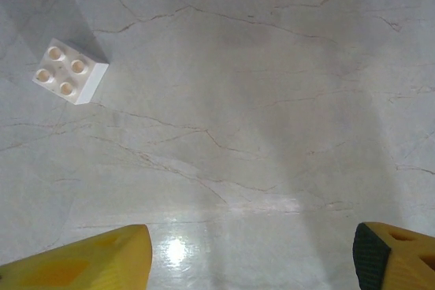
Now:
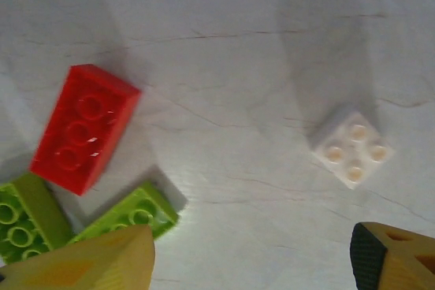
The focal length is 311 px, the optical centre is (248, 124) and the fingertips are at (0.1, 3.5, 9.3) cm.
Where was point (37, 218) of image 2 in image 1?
out of view
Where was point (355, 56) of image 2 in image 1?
[63, 1]
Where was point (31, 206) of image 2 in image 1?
out of view
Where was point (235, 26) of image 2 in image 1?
out of view
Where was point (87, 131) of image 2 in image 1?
out of view
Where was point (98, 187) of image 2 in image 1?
out of view
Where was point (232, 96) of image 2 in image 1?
out of view
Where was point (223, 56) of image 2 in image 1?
out of view
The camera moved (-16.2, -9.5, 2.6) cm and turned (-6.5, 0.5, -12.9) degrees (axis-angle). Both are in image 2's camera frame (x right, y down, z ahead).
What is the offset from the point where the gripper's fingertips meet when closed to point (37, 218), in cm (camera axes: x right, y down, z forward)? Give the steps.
Same point in image 1: out of view, so can't triangulate
Estimated depth ~ 17.3 cm
Right of the camera ~ -11.9 cm
Down from the camera ~ 5.3 cm
Offset = (right, down, depth) - fingertips = (-11.9, 5.3, 17.3) - (0.1, 3.5, 9.3) = (-12.0, 1.8, 8.0) cm
Is that point where the fingertips would close? no
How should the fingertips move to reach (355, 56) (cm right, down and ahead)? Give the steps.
Same point in image 1: (63, 1)
Lens distortion: small
Corrected for the turn = (63, 1) rotated by (6.5, -0.5, 12.9) degrees = (86, -85)
Disparity in x = 86 - 355 = -269 px
Pixels from centre = 86 - 248 = -162 px
Depth = (focal length * move right - pixels from centre * move ahead) / disparity = (311 * (-16.2) - (-162) * 2.6) / (-269) = (-5038.2 - (-421.2)) / (-269) = -4617 / (-269) = 17.2 cm
Right of the camera = (x - centre x) * depth / focal length = (355 - 248) * 17.2 / 311 = 5.9 cm
Down from the camera = (y - centre y) * depth / focal length = (56 - 124) * 17.2 / 311 = -3.8 cm
Offset = (right, down, depth) - fingertips = (5.9, -3.8, 17.2) - (0.1, 3.5, 9.3) = (5.8, -7.3, 7.9) cm
Is that point where the fingertips would close? no
